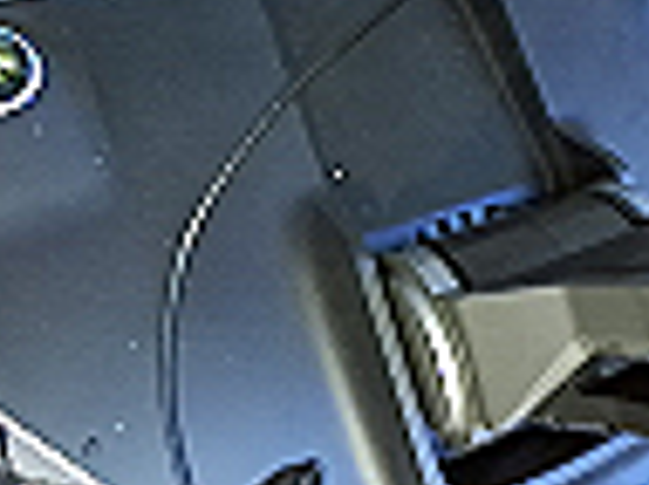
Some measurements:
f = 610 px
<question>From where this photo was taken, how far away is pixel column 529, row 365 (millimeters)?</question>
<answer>About 285 millimeters from the camera.</answer>
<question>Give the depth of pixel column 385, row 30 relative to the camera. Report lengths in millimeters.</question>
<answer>Depth: 484 millimeters.</answer>
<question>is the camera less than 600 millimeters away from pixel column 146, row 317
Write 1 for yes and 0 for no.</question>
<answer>1</answer>
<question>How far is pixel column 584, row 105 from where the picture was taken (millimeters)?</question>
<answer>It's roughly 473 millimeters from the lens.</answer>
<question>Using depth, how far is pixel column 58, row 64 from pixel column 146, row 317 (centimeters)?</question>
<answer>Close to 17.0 centimeters.</answer>
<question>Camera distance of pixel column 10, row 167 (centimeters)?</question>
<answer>Somewhere near 39.0 centimeters.</answer>
